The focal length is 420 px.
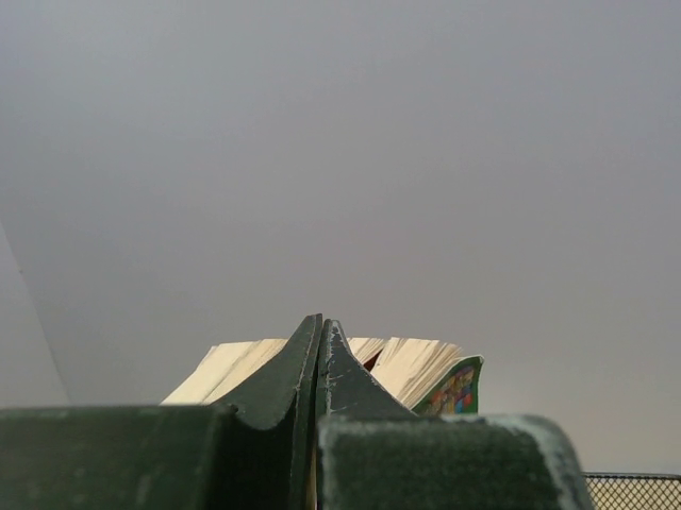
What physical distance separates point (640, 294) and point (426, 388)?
1.337ft

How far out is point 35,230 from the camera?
1.878 ft

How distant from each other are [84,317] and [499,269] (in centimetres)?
58.1

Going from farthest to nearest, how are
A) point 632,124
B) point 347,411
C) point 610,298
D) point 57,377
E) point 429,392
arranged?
1. point 57,377
2. point 610,298
3. point 632,124
4. point 429,392
5. point 347,411

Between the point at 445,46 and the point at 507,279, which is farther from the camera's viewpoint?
the point at 507,279

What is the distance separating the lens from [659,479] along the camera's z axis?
25.6cm

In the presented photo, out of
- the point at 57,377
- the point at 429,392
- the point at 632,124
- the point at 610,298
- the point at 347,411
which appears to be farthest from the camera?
the point at 57,377

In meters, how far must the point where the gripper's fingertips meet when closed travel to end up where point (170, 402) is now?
0.12

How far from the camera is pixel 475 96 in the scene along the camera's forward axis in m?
0.44

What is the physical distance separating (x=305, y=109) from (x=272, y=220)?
137 millimetres

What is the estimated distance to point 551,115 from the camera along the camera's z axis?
0.43 meters

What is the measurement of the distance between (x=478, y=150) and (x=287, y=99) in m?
0.22

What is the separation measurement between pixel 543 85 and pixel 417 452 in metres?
0.48

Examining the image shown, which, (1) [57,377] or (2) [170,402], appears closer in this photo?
(2) [170,402]

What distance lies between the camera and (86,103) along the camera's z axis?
0.51 metres

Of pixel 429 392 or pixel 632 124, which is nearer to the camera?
pixel 429 392

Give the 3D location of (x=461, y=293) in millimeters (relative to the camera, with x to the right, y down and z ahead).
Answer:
(138, 43, 503)

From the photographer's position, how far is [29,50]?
0.50 m

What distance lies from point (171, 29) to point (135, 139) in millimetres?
137

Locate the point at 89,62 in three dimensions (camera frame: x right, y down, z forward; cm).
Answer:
(-30.8, -23.5, 49.1)

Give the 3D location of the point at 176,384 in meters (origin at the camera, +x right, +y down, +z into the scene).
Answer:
(-0.253, 0.186, 0.609)

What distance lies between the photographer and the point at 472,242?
0.48 meters

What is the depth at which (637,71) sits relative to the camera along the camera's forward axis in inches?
16.16

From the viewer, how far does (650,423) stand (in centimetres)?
51.5

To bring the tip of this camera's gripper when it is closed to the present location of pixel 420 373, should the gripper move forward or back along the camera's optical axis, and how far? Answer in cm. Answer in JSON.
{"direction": "forward", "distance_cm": 5.7}

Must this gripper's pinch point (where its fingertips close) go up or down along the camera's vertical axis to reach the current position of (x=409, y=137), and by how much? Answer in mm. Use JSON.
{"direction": "up", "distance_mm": 159}

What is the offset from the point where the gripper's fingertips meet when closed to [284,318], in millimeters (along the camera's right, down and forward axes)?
(-75, 55, 401)
